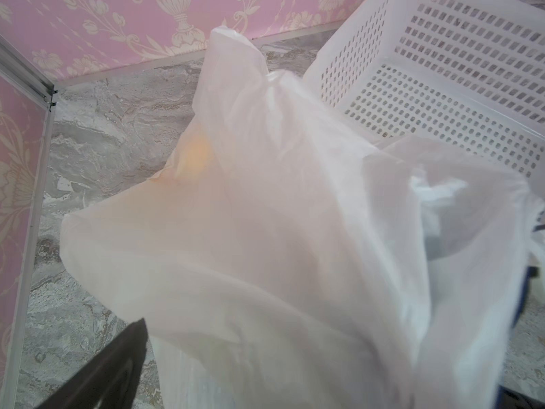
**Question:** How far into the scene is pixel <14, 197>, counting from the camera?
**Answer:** Roughly 36 centimeters.

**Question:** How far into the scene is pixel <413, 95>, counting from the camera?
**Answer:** Roughly 39 centimeters.

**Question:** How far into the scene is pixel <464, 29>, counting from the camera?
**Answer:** Roughly 34 centimeters.

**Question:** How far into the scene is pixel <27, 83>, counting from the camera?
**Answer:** Roughly 40 centimeters.

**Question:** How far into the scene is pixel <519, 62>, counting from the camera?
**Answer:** Roughly 34 centimeters.

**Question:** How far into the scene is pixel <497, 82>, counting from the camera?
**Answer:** Roughly 36 centimeters.

